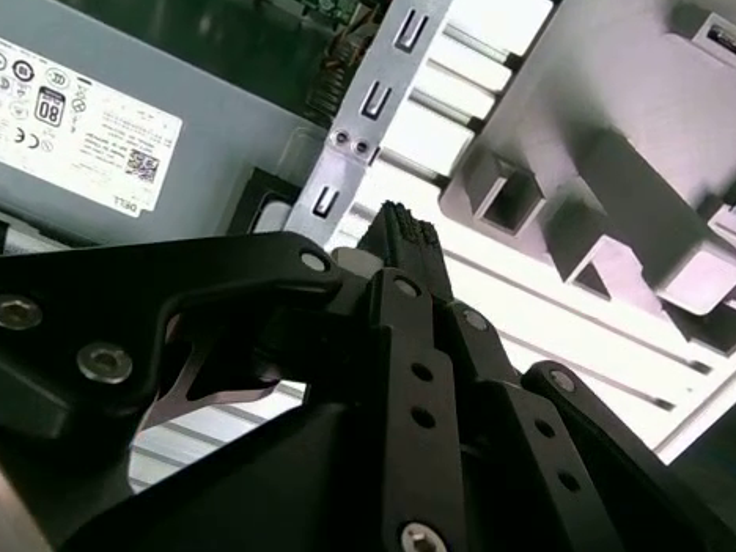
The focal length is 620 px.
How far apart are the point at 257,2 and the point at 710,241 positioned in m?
0.24

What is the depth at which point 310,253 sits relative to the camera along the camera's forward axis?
122mm

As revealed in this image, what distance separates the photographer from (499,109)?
355 millimetres

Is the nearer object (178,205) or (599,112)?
(178,205)

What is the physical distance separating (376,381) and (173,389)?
33 mm

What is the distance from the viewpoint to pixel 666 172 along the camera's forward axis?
14.57 inches

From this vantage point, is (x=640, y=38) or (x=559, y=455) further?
(x=640, y=38)

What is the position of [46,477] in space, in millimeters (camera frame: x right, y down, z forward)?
(-37, 23, 70)

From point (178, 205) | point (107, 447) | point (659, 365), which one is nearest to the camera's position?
point (107, 447)

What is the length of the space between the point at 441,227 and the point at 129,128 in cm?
23.1

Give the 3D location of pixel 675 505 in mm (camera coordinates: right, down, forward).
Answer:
(47, 35, 94)

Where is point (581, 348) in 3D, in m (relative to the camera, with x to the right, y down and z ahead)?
(0.153, 0.052, 0.448)

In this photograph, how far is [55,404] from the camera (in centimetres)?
6.7

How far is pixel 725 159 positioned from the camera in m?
0.37

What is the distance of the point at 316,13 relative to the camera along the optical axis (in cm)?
32.6

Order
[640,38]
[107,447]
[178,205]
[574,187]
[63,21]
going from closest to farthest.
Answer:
[107,447] → [63,21] → [178,205] → [640,38] → [574,187]

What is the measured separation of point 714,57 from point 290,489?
0.36m

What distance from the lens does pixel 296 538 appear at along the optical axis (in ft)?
0.22

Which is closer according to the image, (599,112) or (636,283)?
(599,112)

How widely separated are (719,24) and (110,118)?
0.28 metres

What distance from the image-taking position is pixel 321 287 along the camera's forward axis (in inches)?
4.52

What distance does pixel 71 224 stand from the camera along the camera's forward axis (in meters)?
0.23
